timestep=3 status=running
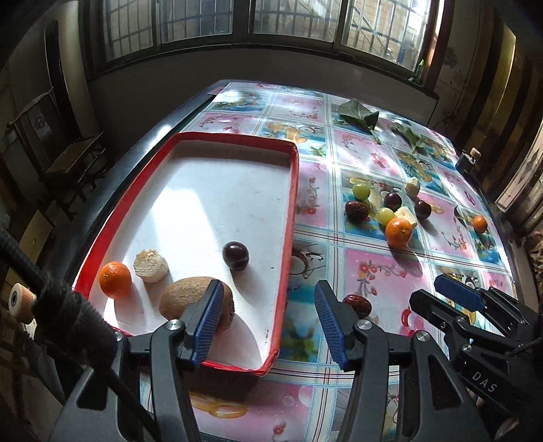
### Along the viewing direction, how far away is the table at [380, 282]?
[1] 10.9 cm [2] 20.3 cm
2

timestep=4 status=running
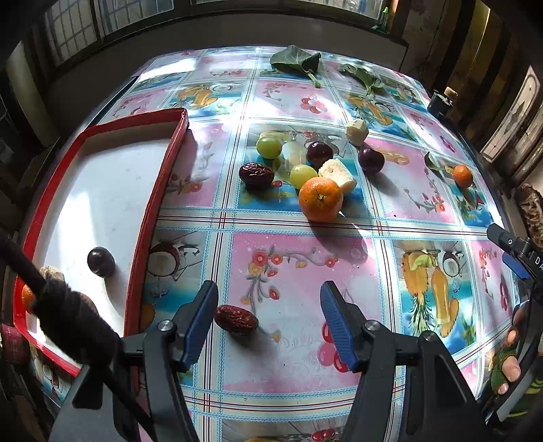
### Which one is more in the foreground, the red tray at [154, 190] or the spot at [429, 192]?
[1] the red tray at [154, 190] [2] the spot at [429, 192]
1

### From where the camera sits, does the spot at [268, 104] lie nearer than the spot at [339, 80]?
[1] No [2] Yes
2

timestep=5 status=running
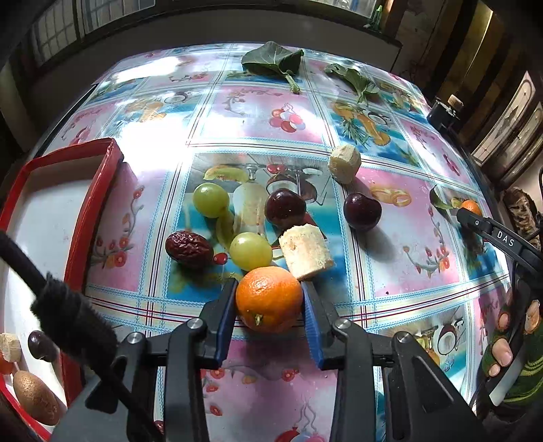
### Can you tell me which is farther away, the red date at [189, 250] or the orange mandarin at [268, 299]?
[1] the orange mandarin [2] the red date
2

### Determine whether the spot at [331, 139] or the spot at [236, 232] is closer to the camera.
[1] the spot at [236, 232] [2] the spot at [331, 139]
1

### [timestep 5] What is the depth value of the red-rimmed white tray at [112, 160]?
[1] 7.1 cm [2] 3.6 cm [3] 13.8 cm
3

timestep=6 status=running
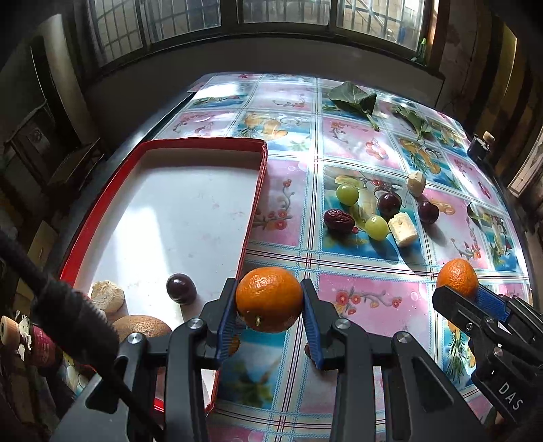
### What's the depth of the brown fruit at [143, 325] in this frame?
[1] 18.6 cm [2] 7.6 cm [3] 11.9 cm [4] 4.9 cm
3

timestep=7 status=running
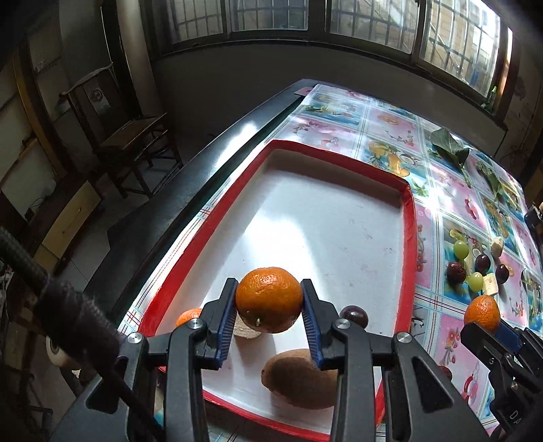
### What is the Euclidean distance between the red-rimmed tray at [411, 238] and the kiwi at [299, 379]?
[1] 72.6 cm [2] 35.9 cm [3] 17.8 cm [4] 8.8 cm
3

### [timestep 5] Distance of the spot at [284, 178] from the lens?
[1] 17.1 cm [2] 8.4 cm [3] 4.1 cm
1

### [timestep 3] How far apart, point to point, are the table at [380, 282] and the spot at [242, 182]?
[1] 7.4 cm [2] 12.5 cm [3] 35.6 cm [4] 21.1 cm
4

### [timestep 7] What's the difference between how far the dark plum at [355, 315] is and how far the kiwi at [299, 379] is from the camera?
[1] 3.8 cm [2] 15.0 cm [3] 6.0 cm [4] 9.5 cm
1

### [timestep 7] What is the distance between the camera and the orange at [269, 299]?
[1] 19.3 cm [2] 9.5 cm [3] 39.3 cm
2

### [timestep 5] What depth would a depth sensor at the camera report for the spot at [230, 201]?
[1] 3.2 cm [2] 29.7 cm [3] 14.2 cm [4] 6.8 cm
3

